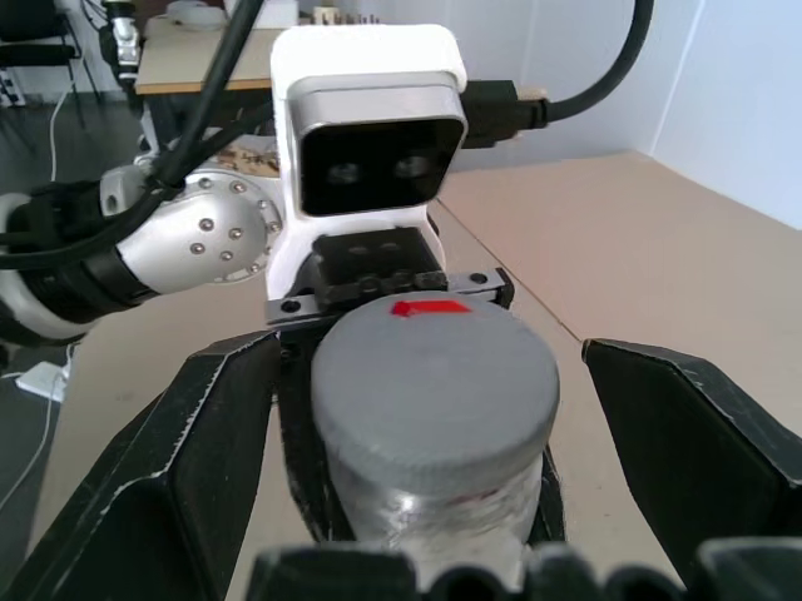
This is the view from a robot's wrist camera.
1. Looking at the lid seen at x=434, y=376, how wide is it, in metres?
It measures about 0.043 m.
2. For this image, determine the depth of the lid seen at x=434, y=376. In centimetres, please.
Around 8.7 cm.
